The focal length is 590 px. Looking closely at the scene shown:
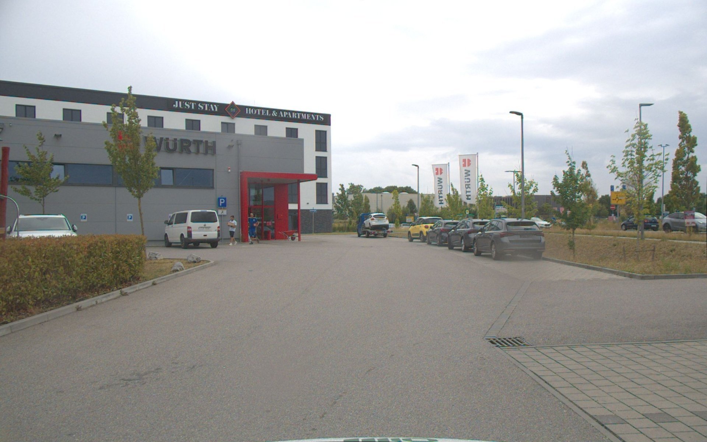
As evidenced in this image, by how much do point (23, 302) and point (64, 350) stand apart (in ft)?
8.64

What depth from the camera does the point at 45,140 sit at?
29642 mm

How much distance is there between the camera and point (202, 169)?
37.3m

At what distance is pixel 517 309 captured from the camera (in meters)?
9.92

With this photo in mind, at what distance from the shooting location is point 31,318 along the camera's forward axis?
8662 millimetres

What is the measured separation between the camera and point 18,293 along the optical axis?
30.0 ft

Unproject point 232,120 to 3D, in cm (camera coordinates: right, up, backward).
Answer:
(-1479, 1076, -6947)

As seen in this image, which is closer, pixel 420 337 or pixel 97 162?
pixel 420 337

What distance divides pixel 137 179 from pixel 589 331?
17.1 metres

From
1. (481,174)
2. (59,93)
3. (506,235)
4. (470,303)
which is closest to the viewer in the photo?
(470,303)

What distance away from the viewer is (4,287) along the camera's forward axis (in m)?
8.34

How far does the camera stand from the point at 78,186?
33.4m

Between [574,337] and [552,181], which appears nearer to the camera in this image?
[574,337]

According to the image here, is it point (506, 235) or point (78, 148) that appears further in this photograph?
point (78, 148)

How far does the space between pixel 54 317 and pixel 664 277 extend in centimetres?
1274

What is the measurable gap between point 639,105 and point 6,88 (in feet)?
182

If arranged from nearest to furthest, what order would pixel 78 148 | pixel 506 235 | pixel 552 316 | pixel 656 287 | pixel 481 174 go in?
pixel 552 316 → pixel 656 287 → pixel 506 235 → pixel 78 148 → pixel 481 174

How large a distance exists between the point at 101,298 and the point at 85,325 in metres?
2.46

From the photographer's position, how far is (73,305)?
9996 millimetres

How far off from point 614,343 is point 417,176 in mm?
43954

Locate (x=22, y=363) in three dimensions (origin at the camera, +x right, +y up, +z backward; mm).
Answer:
(-3604, -1484, -6355)

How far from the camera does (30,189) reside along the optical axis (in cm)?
3216

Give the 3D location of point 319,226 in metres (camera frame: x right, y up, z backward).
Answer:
(-5.09, -1.07, -75.37)
